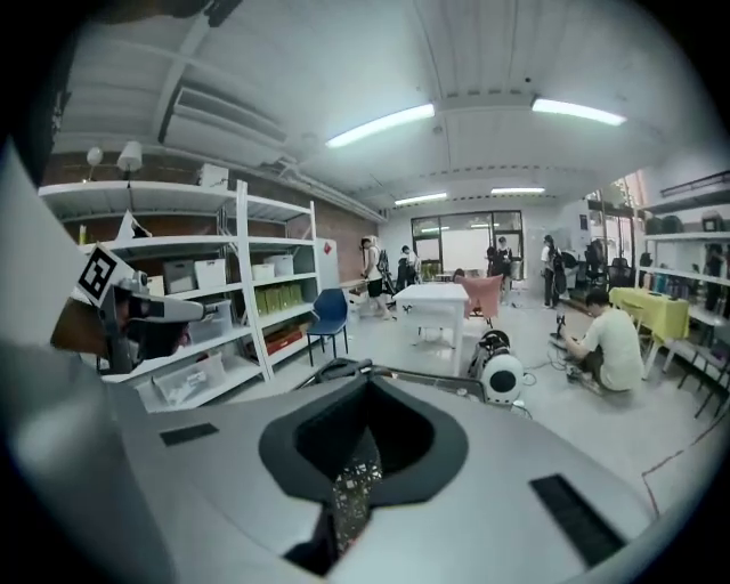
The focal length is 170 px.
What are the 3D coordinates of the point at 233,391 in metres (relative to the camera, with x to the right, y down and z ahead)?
(-1.343, 0.961, 1.273)

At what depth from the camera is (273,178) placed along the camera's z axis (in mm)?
2041

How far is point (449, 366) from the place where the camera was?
5.356 feet

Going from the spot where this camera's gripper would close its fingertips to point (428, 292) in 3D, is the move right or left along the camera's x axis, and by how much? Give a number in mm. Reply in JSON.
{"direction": "right", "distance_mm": 537}

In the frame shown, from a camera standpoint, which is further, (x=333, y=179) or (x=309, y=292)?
(x=333, y=179)

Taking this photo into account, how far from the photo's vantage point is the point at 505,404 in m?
0.937

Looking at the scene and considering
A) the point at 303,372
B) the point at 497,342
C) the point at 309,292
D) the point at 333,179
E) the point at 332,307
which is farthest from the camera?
the point at 333,179

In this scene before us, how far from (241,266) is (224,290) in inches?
10.43

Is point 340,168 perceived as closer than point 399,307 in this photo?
No

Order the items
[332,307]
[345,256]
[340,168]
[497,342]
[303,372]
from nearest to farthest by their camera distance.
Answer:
[497,342] → [303,372] → [332,307] → [340,168] → [345,256]

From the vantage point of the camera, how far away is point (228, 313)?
1.223 metres

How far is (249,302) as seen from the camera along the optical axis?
1.413 metres

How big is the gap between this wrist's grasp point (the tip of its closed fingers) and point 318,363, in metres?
1.999

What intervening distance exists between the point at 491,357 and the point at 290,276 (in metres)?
2.104

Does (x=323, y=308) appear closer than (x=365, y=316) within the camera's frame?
Yes

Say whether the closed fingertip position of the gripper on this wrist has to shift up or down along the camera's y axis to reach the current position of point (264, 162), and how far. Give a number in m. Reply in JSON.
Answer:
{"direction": "up", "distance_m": 1.752}

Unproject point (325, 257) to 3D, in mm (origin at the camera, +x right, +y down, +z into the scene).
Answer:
(-659, -531, 2432)

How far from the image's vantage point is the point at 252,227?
195.3 centimetres

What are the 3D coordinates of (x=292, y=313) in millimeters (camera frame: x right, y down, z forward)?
(-922, 232, 1914)

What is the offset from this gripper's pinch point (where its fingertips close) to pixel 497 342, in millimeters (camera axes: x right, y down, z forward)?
(1016, 338, 1048)

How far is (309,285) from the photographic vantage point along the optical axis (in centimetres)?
231.8

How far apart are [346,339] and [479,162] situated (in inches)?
147.73

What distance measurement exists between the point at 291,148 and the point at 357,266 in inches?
117.87

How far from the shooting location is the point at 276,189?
88.59 inches

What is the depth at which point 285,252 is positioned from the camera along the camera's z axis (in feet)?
7.920

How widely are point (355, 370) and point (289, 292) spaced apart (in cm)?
208.2

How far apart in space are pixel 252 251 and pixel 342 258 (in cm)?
212.0
